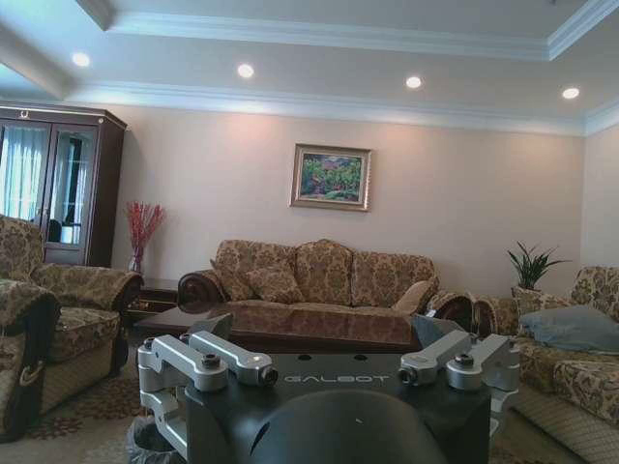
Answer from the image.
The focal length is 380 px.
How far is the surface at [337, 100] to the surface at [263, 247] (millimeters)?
1719 mm
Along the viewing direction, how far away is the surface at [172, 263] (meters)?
3.90 m
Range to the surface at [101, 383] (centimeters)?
230 cm
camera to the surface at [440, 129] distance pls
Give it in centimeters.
394 cm
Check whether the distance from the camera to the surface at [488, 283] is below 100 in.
no
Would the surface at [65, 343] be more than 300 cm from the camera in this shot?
no
